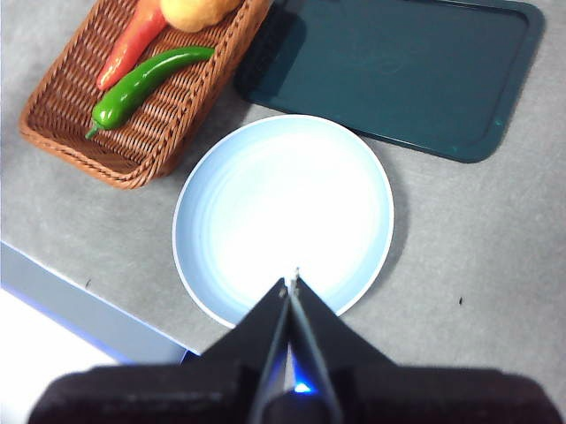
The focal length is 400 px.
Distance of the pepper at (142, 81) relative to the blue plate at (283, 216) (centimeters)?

21.5 cm

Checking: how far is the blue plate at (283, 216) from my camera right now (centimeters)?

36.6 cm

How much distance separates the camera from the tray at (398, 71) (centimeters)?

37.3 cm

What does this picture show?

A robot gripper is above a grey surface holding a round pale plate, a dark rectangular tray and a brown woven basket with colourful produce in it.

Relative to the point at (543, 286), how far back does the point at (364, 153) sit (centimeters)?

5.7 cm

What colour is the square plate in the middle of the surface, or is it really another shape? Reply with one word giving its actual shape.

Round

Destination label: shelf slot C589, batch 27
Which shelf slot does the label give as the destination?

Shelf slot C589

